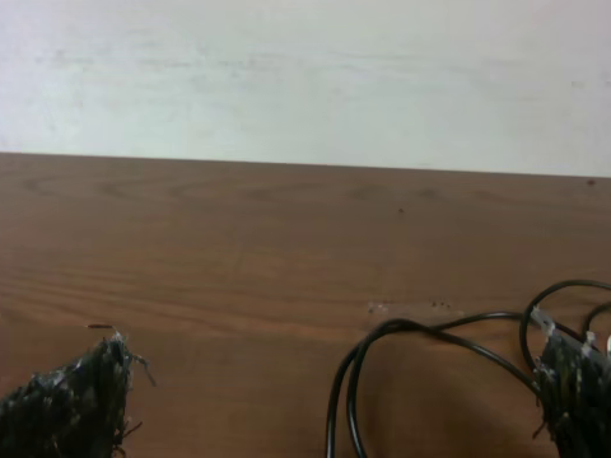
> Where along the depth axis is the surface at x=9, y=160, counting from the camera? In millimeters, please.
Looks like 638 millimeters.
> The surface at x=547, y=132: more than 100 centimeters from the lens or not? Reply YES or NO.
NO
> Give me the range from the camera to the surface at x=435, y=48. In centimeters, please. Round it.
Maybe 50 centimeters.
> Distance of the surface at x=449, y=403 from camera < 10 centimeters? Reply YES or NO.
NO
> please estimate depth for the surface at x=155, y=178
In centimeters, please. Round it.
The surface at x=155, y=178 sits about 58 centimeters away.
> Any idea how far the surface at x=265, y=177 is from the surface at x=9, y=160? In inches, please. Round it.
~16 inches
